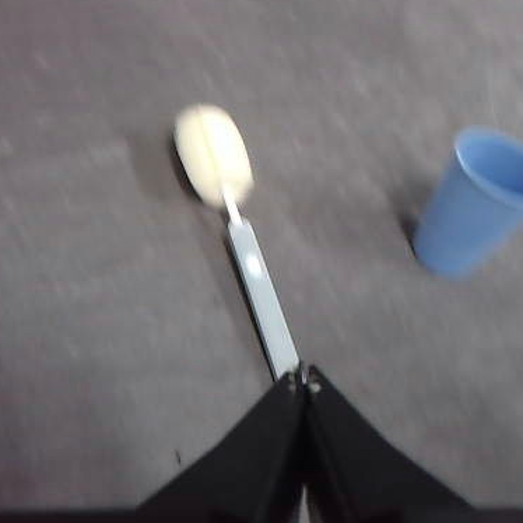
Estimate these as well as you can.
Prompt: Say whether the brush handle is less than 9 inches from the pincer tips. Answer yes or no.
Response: No

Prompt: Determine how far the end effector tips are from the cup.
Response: Approximately 14.6 inches

